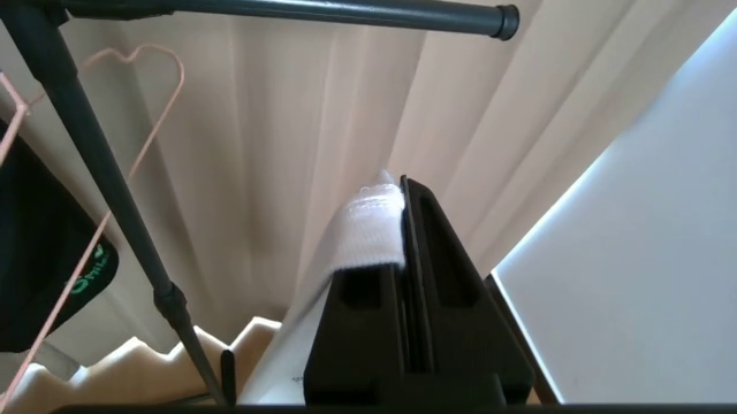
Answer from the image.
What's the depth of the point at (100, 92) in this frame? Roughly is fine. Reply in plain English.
I'd estimate 20 in.
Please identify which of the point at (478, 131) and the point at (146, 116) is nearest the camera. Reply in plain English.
The nearer one is the point at (146, 116).
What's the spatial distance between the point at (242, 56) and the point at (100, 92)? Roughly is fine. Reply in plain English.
Looks like 8 in.
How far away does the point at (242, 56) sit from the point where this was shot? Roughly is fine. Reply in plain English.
Looks like 21 in.
